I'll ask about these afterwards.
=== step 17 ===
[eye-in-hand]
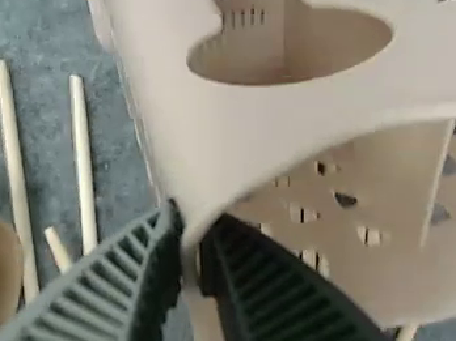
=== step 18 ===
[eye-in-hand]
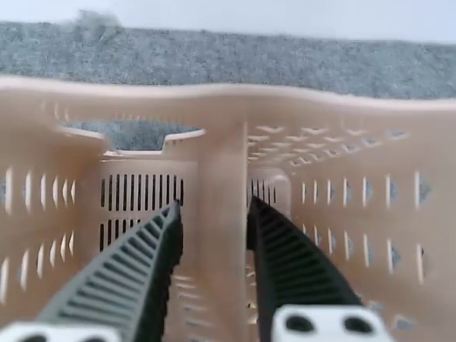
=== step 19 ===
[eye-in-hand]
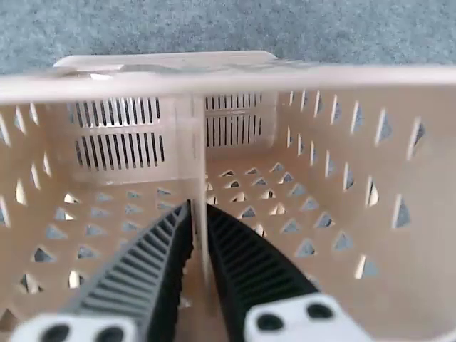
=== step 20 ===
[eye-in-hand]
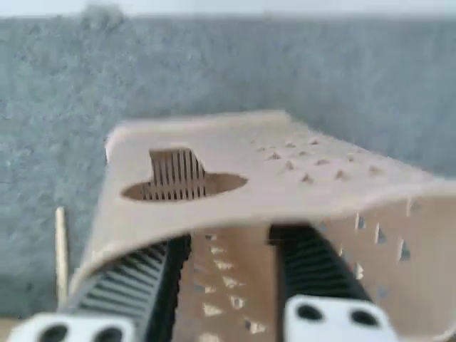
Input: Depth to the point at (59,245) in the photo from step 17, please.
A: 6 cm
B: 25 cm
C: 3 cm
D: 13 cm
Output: B
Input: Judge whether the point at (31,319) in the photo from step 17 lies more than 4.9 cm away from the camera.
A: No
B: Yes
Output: B
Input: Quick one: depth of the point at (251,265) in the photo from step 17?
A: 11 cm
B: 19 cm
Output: A
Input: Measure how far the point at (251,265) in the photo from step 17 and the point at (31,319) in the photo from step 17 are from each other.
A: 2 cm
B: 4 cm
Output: B
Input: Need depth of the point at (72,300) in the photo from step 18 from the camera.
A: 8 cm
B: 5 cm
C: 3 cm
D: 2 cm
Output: A
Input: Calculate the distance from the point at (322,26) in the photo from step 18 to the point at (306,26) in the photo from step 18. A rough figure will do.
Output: 1 cm.
